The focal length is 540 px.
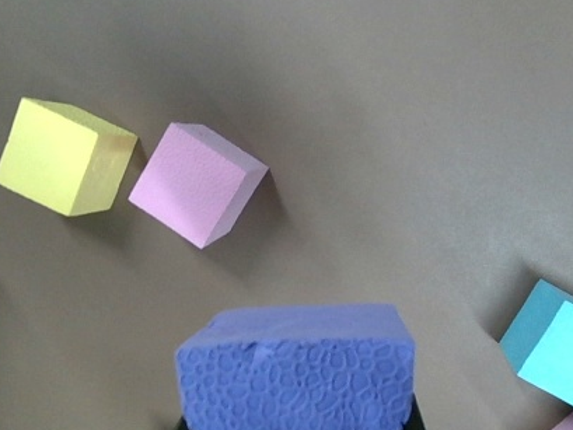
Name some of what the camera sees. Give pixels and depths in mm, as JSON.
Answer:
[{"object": "purple block", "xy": [297, 404], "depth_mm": 130}]

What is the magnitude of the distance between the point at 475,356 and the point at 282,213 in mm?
183

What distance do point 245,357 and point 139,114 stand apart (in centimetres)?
33.2

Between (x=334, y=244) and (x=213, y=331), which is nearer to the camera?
(x=213, y=331)

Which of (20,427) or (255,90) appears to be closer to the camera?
(255,90)

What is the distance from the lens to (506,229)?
38.4 centimetres

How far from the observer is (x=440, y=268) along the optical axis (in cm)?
39.6

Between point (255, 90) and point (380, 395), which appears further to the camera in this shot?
point (255, 90)

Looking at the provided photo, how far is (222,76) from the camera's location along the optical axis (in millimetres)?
411

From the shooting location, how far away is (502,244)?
0.386m

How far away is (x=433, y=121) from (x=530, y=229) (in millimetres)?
106

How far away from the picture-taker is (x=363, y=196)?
40.1cm

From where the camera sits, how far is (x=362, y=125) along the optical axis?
39.5cm

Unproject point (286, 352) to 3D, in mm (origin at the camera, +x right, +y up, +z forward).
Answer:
(0, -33, 130)

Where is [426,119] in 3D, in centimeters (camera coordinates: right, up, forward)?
(10.2, 6.9, 38.6)

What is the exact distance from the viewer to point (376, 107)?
1.286 feet

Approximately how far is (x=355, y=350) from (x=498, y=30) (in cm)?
32.1

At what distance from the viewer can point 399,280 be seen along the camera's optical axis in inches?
15.87
